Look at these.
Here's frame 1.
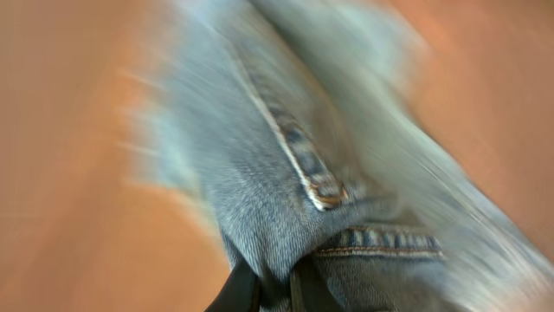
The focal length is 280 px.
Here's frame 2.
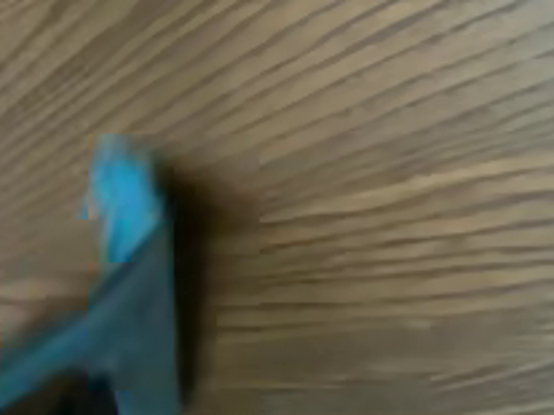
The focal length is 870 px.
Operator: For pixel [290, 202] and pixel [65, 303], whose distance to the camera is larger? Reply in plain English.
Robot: Depth comparison of pixel [290, 202] and pixel [65, 303]: the farther is pixel [65, 303].
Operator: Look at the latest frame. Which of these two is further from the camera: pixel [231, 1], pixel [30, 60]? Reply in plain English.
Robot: Between pixel [231, 1] and pixel [30, 60], the one lying at greater depth is pixel [30, 60].
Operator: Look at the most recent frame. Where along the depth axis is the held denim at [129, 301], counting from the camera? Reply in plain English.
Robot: The distance from the camera to the held denim at [129, 301] is 0.407 meters.
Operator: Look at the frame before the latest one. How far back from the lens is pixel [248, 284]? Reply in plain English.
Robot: The camera sees pixel [248, 284] at a depth of 0.065 meters.
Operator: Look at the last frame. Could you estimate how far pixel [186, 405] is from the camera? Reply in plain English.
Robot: The camera sees pixel [186, 405] at a depth of 0.437 meters.
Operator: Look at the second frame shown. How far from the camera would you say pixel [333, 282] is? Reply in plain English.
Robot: The distance from the camera to pixel [333, 282] is 0.349 meters.
